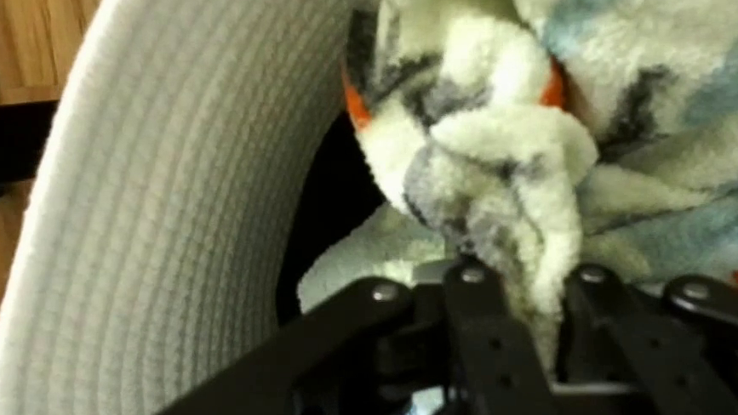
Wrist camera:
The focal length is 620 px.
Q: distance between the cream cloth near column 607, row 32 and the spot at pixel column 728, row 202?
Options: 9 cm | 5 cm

5 cm

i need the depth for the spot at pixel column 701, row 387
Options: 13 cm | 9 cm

9 cm

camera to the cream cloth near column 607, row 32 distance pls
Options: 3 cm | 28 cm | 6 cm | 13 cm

13 cm

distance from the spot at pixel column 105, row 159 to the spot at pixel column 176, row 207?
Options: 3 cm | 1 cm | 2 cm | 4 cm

4 cm

